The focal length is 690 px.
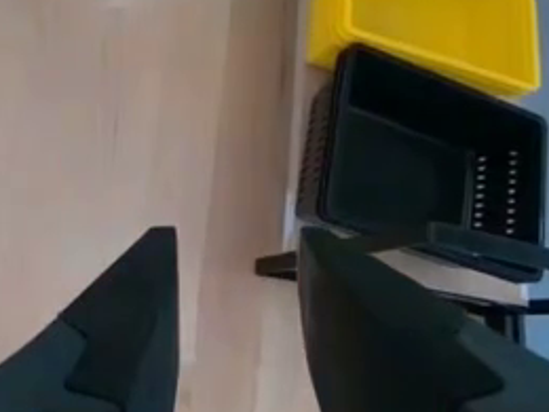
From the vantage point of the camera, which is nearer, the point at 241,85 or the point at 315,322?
the point at 315,322

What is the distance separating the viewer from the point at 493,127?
1.650ft

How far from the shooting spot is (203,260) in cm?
47.8

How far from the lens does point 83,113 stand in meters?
0.45

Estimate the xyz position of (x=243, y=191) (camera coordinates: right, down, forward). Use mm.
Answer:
(-24, -11, 503)

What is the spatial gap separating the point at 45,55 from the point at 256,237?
0.20m

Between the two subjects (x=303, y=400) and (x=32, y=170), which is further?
(x=303, y=400)

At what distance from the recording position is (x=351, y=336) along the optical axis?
8.4cm

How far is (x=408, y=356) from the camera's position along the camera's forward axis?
7.0cm

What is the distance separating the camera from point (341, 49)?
446mm

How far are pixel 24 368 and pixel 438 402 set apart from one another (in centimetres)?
3.7

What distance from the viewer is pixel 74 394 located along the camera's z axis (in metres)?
0.06

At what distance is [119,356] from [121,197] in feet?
1.32

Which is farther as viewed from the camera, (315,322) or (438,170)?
(438,170)

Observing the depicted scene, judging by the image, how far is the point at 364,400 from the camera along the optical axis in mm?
82

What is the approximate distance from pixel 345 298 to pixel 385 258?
16.42 inches

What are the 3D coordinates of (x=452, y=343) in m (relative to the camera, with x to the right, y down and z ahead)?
(0.017, 0.013, 0.073)
